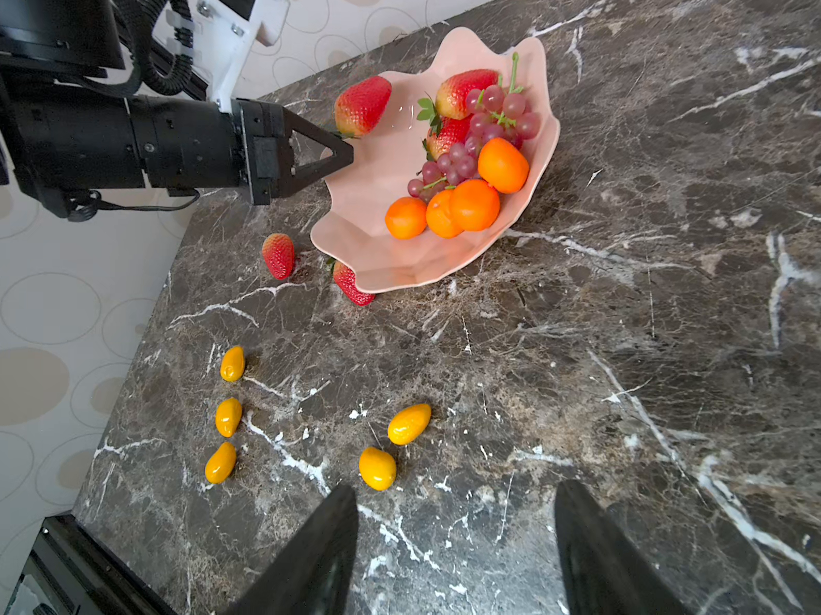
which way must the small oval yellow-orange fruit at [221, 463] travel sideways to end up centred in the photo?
right
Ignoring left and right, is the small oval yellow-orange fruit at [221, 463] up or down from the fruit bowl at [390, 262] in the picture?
down
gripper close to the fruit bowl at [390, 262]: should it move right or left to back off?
right
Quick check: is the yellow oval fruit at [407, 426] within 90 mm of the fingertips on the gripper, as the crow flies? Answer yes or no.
no
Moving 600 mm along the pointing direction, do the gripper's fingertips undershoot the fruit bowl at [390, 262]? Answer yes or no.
no
